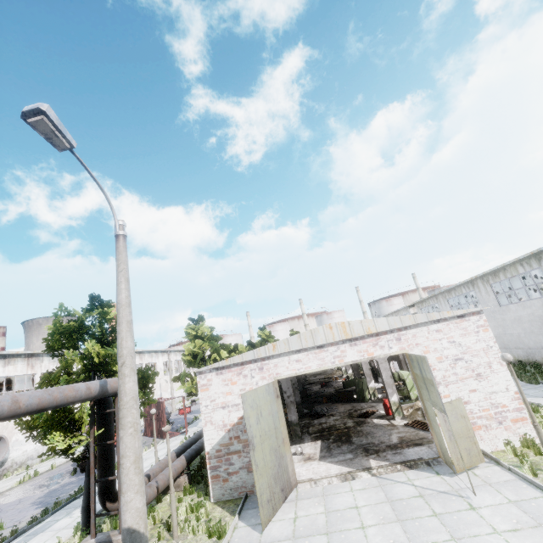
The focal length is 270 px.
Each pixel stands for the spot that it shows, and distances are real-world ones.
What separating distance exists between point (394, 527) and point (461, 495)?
2.44 metres

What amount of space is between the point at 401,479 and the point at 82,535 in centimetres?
1169

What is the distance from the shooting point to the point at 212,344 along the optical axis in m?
25.3

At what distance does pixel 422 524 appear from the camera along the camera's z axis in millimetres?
7176

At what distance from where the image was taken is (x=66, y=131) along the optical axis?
5531 millimetres

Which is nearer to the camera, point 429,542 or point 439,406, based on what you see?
point 429,542

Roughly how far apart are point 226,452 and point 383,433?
26.7 ft

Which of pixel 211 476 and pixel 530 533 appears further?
pixel 211 476

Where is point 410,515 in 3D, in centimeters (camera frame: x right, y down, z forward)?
(390, 685, 762)

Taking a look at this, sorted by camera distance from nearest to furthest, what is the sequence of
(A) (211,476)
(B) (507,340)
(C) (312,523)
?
(C) (312,523) → (A) (211,476) → (B) (507,340)

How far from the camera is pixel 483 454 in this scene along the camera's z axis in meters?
10.0

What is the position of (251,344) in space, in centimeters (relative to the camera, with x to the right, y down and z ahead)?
(-309, 1136, 4203)

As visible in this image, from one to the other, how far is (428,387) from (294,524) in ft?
20.0

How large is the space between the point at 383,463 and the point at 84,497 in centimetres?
1160

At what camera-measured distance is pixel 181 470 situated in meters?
12.4

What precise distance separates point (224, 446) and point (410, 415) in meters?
10.9

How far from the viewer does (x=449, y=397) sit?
35.1 feet

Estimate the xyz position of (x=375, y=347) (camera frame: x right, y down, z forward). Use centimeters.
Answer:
(441, 323, 1153)

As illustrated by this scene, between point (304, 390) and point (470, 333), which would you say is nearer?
point (470, 333)

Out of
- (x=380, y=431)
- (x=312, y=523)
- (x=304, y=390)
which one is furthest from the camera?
(x=304, y=390)

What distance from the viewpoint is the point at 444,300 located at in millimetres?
32719

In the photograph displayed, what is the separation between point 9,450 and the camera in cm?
2284

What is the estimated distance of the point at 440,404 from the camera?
853cm
